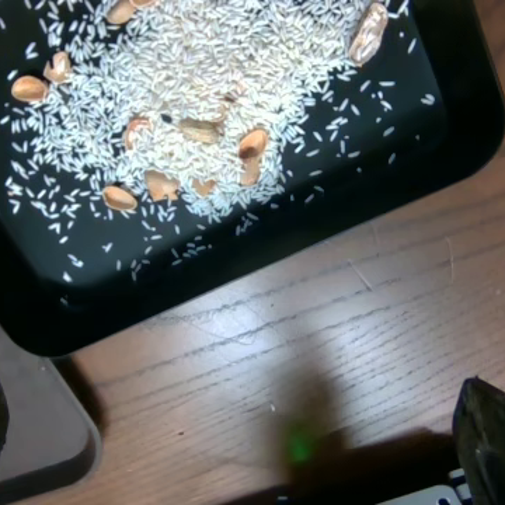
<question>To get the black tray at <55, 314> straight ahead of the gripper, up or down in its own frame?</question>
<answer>down</answer>
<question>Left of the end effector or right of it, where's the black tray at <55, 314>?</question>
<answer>left</answer>
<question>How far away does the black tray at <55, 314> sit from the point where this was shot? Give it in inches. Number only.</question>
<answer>11.1</answer>
